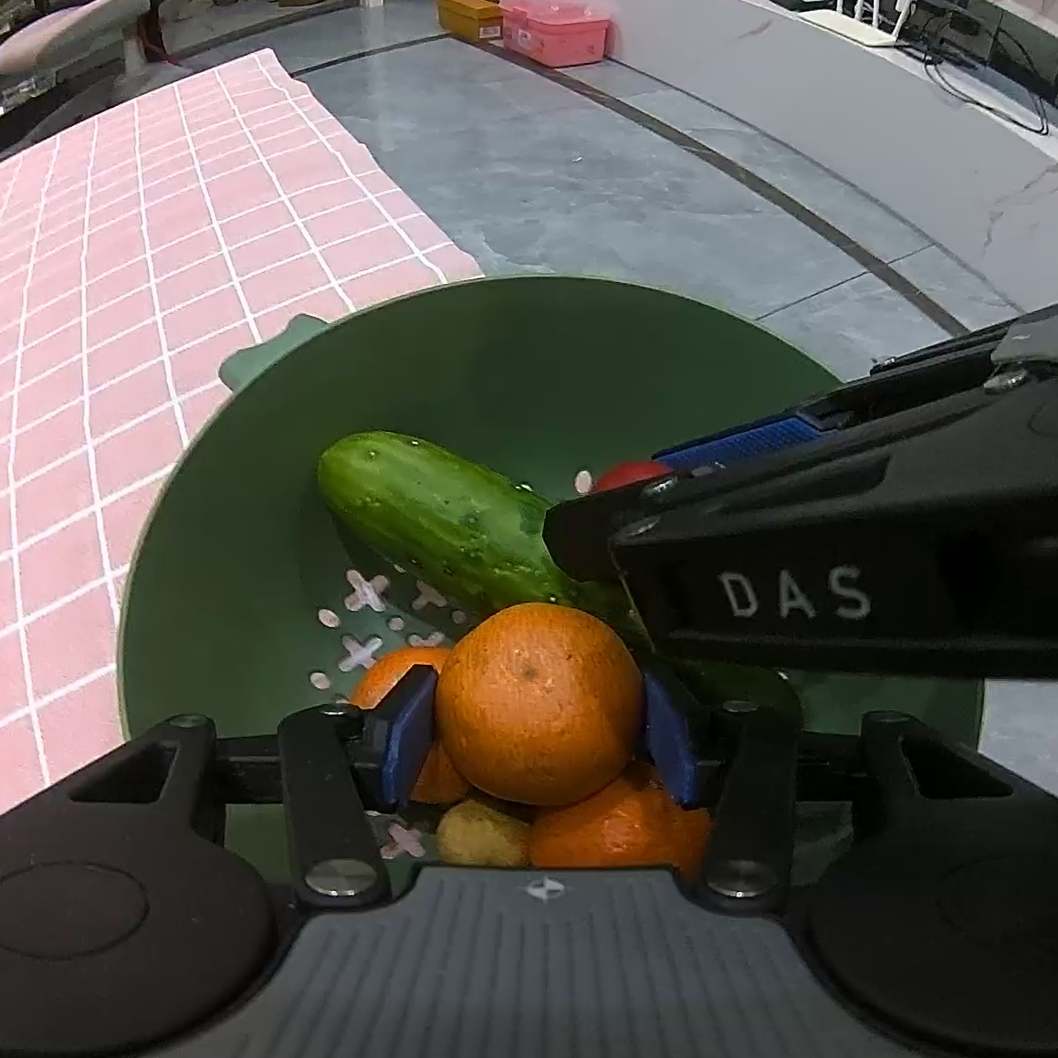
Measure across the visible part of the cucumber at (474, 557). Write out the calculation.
Actual size: about 3.6 cm
Edges: (453, 601), (512, 480)
Size in pixels = sqrt((512 - 453)^2 + (601 - 480)^2) = 135 px
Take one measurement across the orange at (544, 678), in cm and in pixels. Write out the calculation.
Actual size: about 4.3 cm
Edges: (521, 803), (559, 605)
Size in pixels = sqrt((559 - 521)^2 + (803 - 605)^2) = 202 px
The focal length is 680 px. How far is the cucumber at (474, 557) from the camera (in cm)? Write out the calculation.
Distance = focal length * actual size / size in pixels = 680 * 3.6 / 135 = 18.1 cm
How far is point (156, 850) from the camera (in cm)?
5.8
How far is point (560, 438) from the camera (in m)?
0.227
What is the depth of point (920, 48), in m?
1.005
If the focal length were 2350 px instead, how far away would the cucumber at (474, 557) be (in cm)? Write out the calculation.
Distance = focal length * actual size / size in pixels = 2350 * 3.6 / 135 = 62.7 cm
